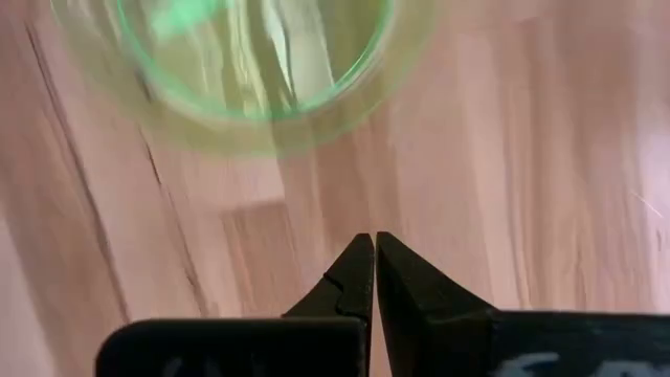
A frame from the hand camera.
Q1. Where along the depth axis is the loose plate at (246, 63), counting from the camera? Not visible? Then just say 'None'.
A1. The loose plate at (246, 63) sits about 152 mm away.

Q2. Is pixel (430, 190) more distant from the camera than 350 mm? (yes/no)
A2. no

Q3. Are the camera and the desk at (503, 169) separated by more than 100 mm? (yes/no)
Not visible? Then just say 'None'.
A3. yes

